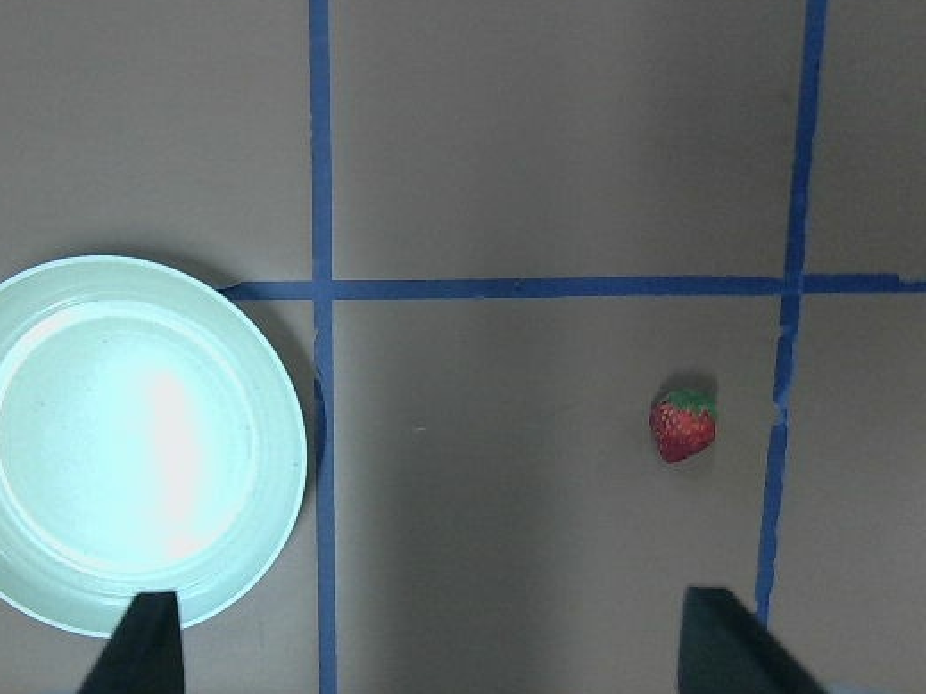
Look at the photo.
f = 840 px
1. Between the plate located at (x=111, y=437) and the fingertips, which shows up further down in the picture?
The fingertips are further down in the picture.
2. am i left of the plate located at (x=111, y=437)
No
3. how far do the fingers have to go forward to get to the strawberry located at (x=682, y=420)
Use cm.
25 centimeters or so.
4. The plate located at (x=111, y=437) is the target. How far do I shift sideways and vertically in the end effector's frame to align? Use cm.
It's 15 centimeters to the left and 3 centimeters down in the gripper's frame.
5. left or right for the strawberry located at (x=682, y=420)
Right, I think.
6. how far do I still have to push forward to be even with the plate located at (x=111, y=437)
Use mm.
Looks like 273 millimeters.
